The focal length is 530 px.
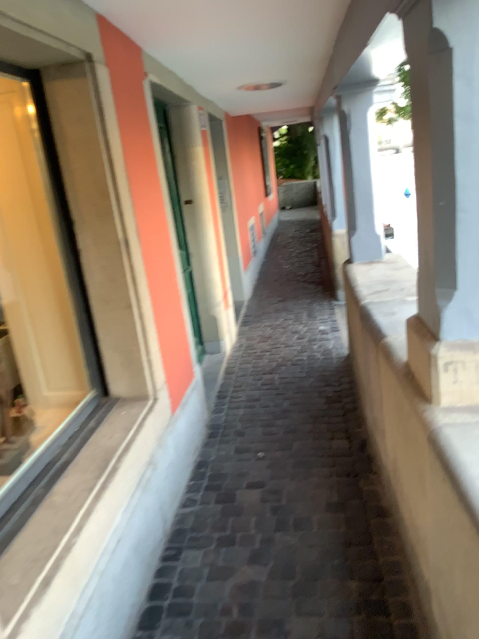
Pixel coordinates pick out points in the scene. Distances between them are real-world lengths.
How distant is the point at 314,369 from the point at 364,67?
6.65 ft

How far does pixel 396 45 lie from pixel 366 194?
160 cm

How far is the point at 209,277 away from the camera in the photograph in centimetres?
423

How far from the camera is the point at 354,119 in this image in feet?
11.1

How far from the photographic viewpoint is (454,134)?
1.33m

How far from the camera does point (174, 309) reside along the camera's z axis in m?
2.80

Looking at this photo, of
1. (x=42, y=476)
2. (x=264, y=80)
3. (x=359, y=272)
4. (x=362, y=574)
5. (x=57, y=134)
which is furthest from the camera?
(x=264, y=80)

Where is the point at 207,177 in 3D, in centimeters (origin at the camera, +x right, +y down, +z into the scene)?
(-27, -115, 434)

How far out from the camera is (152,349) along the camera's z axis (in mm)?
2320

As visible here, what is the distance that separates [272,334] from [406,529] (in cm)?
295

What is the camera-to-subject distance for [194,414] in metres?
2.96

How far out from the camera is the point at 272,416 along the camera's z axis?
3180 millimetres

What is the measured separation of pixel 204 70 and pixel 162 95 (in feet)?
1.22

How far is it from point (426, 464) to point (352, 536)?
0.81 metres

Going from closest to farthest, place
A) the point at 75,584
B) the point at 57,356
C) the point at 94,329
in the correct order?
the point at 75,584 → the point at 94,329 → the point at 57,356

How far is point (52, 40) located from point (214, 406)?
90.8 inches

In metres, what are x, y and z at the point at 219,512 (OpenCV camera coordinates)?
(-0.09, 0.86, 2.34)

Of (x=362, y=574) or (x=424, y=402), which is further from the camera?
(x=362, y=574)

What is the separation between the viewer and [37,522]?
61.1 inches

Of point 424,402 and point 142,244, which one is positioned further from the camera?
point 142,244

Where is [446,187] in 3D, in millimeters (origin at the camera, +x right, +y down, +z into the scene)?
(538, -340, 1378)

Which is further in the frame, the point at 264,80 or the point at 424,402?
the point at 264,80

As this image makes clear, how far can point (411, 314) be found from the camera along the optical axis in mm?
2170
